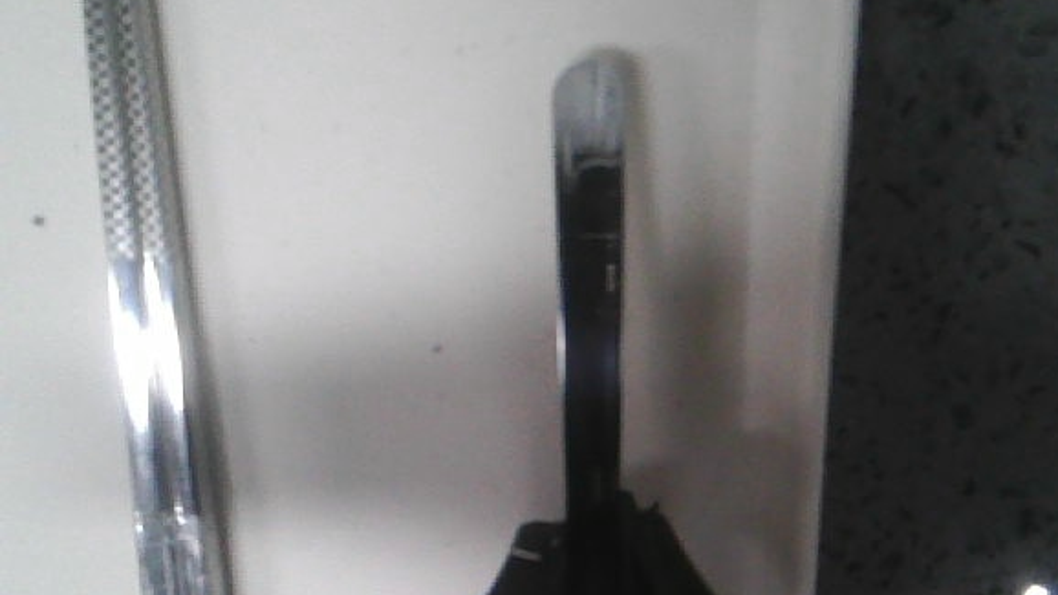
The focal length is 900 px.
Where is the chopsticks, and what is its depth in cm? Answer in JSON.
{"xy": [149, 381], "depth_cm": 12.5}
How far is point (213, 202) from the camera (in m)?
0.119
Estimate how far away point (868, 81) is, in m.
0.116
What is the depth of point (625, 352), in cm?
12.5
